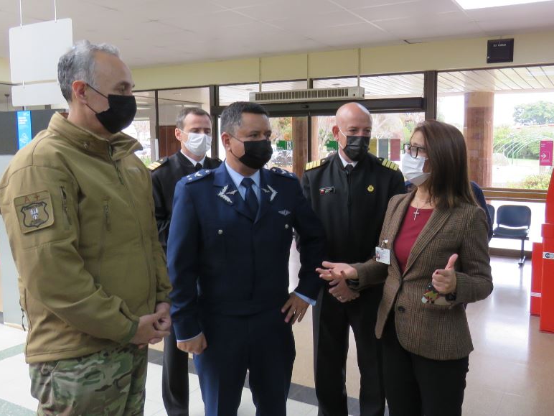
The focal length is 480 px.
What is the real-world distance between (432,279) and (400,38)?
6248 millimetres

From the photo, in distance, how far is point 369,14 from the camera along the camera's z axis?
5.81 m

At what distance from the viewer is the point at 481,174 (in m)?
7.66

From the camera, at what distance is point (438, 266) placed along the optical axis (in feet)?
5.98

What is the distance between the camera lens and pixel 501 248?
7428mm

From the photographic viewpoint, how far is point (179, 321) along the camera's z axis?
73.8 inches

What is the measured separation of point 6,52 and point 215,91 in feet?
12.2

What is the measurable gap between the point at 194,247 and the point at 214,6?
14.4 feet

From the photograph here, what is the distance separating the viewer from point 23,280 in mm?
1388

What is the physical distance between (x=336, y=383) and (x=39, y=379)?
1.55 m

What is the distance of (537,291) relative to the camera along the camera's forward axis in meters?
4.71

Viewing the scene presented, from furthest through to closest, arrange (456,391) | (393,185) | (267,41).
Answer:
(267,41) → (393,185) → (456,391)

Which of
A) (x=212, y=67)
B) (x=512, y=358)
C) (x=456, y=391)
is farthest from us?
(x=212, y=67)

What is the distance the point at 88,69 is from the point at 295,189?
980 millimetres

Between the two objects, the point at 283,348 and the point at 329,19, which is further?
the point at 329,19

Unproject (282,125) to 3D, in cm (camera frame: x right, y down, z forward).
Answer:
(10, -156, 910)

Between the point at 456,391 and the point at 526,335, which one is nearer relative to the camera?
the point at 456,391

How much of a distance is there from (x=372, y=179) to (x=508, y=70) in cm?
576

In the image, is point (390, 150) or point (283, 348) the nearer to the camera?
point (283, 348)

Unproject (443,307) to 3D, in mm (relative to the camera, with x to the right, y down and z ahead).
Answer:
(625, 374, 1806)

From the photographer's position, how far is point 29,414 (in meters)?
2.84

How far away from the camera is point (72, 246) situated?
1371mm

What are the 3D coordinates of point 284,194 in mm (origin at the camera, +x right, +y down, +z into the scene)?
(33, -59, 2084)
